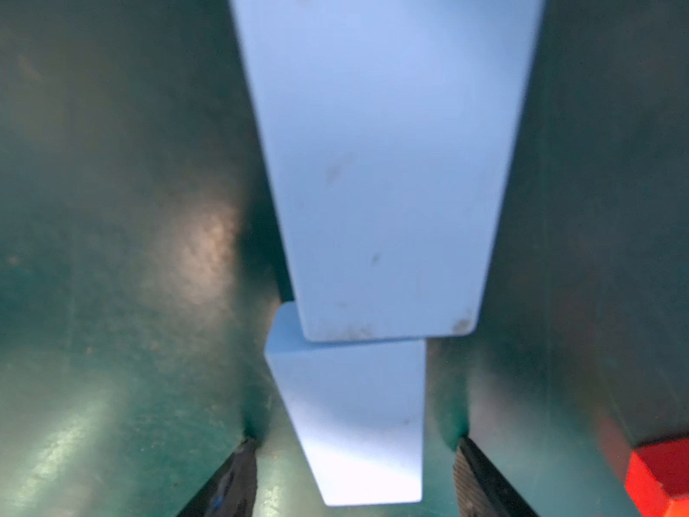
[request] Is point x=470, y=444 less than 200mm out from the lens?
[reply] Yes
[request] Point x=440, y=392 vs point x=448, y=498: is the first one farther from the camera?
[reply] No
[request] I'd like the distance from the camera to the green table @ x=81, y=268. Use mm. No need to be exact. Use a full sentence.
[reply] Seen from the camera, the green table @ x=81, y=268 lies at a depth of 62mm.
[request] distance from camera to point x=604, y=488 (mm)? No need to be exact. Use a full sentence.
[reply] The camera's distance to point x=604, y=488 comes out to 104mm.
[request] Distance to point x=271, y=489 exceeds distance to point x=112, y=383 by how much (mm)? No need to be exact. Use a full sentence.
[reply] The depth offset of point x=271, y=489 relative to point x=112, y=383 is 32mm.
